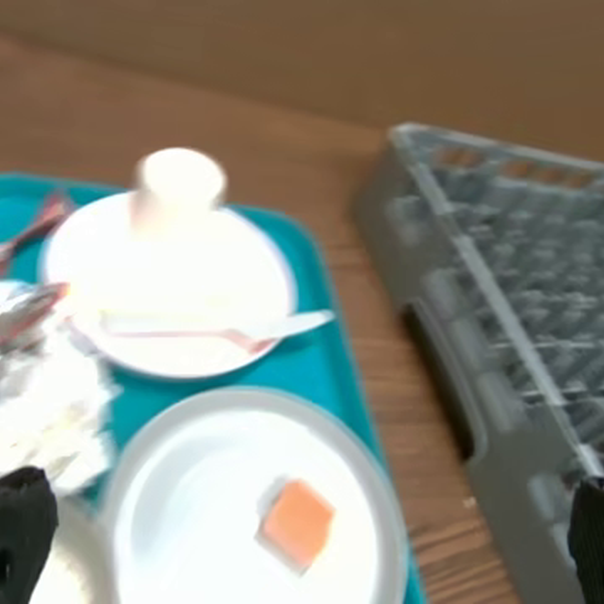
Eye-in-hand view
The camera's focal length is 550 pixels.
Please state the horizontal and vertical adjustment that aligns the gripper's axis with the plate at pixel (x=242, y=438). left by 4.8 cm / down by 17.2 cm
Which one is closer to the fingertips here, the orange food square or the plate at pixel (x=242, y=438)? orange food square
